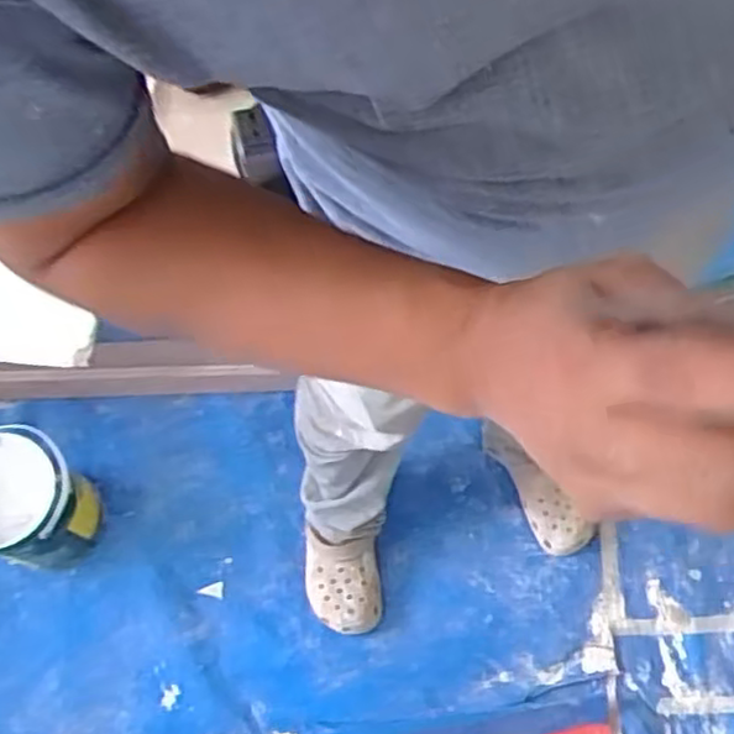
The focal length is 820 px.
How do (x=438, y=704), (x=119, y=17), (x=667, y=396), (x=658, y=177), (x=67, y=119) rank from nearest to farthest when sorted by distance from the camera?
(x=667, y=396)
(x=119, y=17)
(x=67, y=119)
(x=658, y=177)
(x=438, y=704)

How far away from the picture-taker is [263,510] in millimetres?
1391

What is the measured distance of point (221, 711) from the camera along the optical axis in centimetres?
125.0

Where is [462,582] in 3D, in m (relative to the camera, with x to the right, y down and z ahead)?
(0.159, 0.360, 1.316)

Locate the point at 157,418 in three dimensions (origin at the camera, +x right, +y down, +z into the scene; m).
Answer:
(-0.366, 0.101, 1.517)

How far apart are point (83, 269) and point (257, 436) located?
1.06 m

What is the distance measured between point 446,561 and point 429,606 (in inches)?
3.21

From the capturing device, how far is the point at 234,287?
39.5cm

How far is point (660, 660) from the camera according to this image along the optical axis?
47.92 inches

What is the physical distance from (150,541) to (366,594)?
385 mm

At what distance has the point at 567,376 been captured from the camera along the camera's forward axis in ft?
0.84

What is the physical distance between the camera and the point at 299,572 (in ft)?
4.44

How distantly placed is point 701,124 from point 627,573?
3.486 ft

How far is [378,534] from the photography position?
1357 mm

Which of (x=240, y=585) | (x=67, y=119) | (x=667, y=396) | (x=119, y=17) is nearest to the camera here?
(x=667, y=396)

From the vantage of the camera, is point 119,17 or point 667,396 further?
point 119,17

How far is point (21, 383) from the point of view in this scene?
5.300 feet

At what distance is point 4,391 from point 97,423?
0.18 m

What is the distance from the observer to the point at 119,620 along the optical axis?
1370 millimetres

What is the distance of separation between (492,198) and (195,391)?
1180mm

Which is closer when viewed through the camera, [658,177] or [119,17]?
[119,17]

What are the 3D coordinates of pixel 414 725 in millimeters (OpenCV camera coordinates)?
(72, 555, 1204)
